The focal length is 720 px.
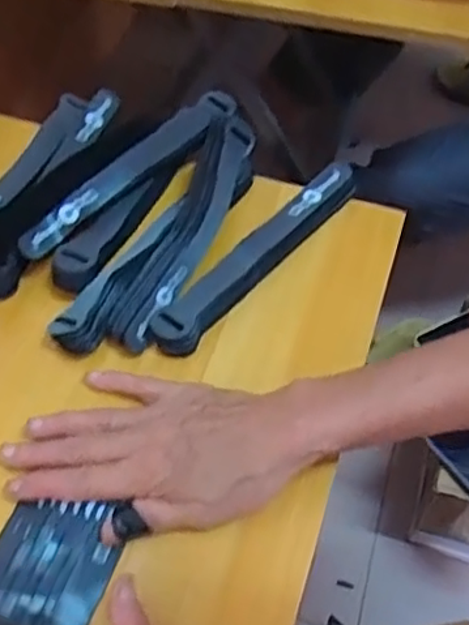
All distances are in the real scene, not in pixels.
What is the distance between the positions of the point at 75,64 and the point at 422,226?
0.64 meters

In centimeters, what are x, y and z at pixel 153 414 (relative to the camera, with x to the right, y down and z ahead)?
(-4.6, 5.8, 41.5)

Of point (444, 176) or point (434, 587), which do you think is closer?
point (444, 176)

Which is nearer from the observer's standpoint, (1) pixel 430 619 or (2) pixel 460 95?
(1) pixel 430 619

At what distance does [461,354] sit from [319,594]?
1.871 feet

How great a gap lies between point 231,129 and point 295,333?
249mm

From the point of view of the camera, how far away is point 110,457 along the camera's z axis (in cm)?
40.1

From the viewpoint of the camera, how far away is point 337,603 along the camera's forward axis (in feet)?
2.81

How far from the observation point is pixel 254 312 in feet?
2.35

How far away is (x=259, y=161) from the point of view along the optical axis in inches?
43.42

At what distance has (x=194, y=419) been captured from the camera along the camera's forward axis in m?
0.41

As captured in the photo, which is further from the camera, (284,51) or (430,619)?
(284,51)

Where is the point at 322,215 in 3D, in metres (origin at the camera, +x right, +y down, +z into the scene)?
(0.064, -0.070, 0.525)

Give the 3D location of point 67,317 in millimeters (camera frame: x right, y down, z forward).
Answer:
(-106, 3, 463)

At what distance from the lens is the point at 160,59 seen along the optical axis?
3.739 feet

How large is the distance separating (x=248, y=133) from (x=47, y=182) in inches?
5.92

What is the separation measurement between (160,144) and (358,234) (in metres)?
0.22

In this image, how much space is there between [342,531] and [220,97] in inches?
22.44

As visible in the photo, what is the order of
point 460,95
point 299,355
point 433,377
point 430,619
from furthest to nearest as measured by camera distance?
point 460,95, point 430,619, point 299,355, point 433,377

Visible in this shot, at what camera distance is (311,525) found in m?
0.41

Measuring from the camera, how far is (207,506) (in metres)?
0.39

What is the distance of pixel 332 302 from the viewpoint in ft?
2.33

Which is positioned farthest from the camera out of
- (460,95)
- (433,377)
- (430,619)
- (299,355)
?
(460,95)
